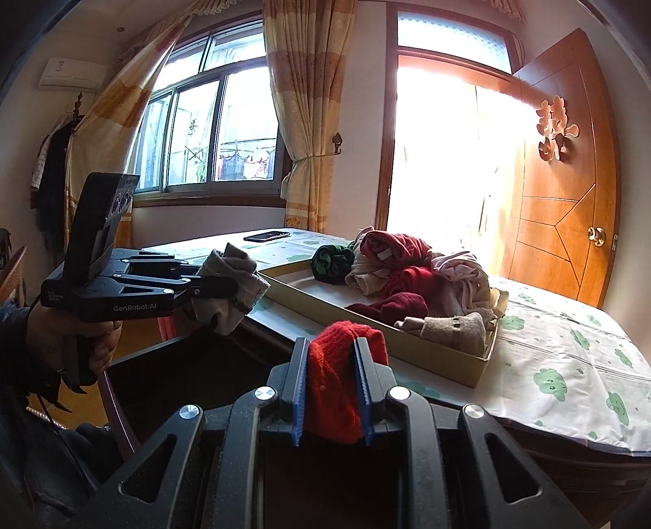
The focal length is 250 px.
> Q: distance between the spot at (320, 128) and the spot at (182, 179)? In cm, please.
Approx. 125.2 cm.
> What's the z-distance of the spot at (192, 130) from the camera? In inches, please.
Approx. 61.2 in.
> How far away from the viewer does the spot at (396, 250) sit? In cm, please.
Approx. 32.5 cm.
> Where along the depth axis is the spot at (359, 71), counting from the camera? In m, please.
Approx. 1.126 m.
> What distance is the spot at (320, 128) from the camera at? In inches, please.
Approx. 48.5 in.
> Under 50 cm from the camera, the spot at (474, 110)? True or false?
False.
